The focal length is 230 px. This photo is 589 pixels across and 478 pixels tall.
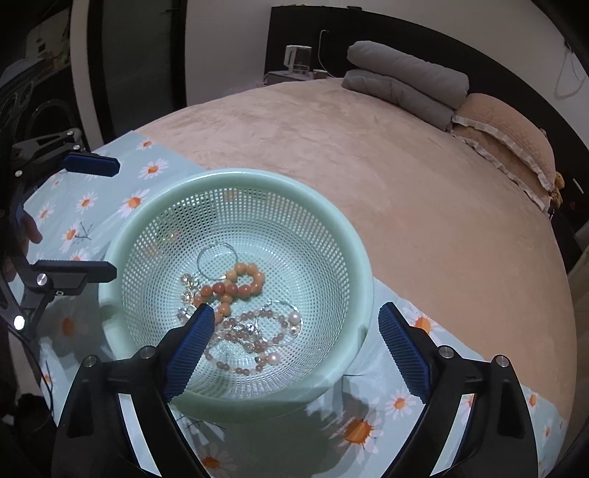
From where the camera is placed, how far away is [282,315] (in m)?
0.20

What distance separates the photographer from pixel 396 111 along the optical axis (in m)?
0.83

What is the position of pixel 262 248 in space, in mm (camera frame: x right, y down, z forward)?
(-36, 10, 249)

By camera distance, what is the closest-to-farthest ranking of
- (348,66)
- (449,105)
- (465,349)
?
1. (465,349)
2. (449,105)
3. (348,66)

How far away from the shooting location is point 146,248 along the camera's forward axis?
0.17 meters

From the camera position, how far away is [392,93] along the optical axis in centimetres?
87.1

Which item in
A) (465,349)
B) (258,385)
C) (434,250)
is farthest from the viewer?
(434,250)

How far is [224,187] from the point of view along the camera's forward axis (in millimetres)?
211

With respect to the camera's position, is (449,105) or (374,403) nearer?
(374,403)

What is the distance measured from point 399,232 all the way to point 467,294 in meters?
0.14

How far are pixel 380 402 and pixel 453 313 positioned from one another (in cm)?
15.0

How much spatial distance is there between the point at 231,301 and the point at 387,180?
34.2cm

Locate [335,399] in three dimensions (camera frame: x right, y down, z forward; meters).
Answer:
(0.037, 0.145, 0.164)

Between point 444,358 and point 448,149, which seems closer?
point 444,358

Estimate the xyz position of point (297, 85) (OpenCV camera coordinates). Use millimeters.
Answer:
(12, -681, 837)

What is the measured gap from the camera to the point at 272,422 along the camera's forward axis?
145mm

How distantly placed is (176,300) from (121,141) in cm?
51.0

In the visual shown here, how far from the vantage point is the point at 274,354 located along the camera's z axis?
0.590 ft

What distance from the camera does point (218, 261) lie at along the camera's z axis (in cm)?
23.1

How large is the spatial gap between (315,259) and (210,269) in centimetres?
10.9

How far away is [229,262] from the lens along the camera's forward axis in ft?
0.76

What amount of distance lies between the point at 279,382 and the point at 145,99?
176.0cm

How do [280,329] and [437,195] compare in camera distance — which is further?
[437,195]
